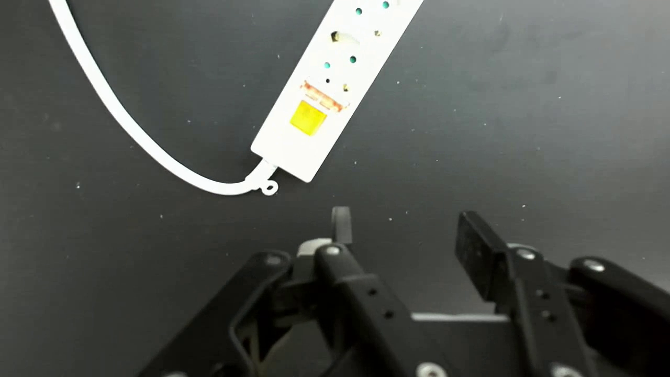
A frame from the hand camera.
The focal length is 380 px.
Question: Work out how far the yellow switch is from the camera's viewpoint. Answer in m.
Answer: 0.275 meters

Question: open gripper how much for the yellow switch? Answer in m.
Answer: 0.020 meters

